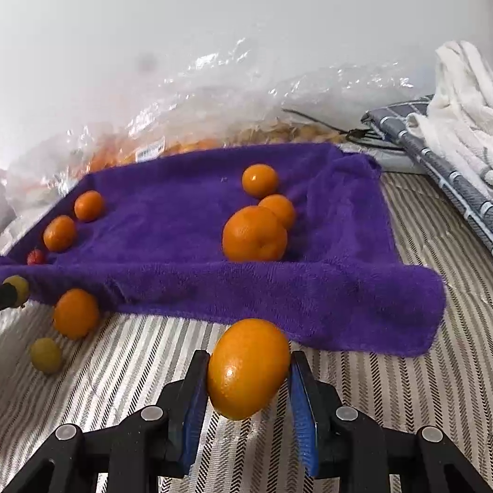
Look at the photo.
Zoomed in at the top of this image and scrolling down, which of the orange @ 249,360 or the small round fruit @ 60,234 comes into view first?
the small round fruit
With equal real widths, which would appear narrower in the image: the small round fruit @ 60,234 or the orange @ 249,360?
the small round fruit
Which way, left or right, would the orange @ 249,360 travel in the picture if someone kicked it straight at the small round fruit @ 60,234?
left
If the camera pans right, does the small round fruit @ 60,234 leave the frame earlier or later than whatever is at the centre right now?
earlier
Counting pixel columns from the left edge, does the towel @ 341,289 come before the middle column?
no
